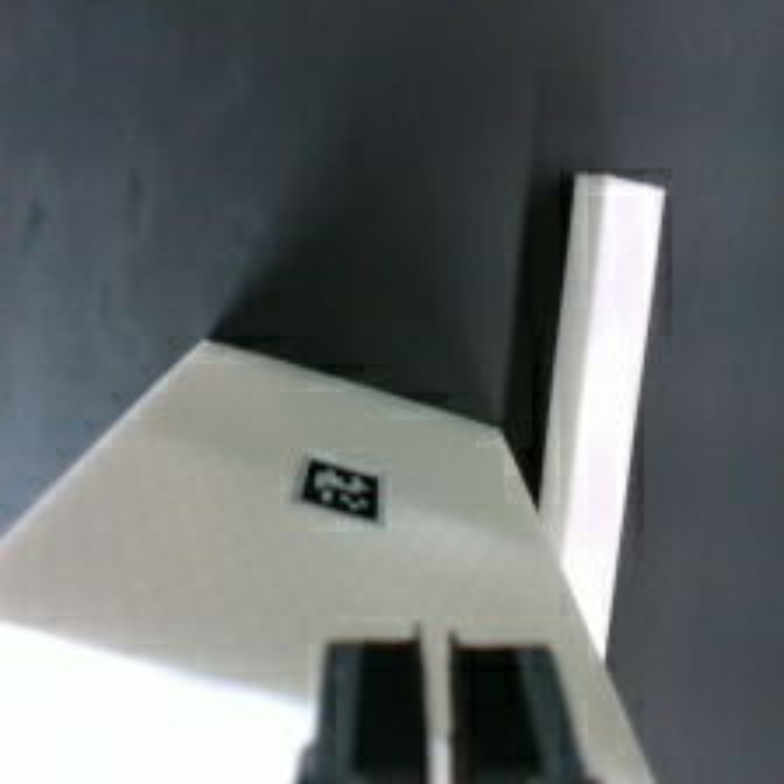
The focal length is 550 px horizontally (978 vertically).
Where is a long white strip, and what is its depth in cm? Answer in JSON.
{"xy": [607, 390], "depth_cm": 19.3}
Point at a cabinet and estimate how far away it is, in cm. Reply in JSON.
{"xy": [246, 495], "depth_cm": 13.6}
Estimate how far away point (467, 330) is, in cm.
22.0
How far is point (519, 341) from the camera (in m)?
0.22
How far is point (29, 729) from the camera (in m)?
0.09
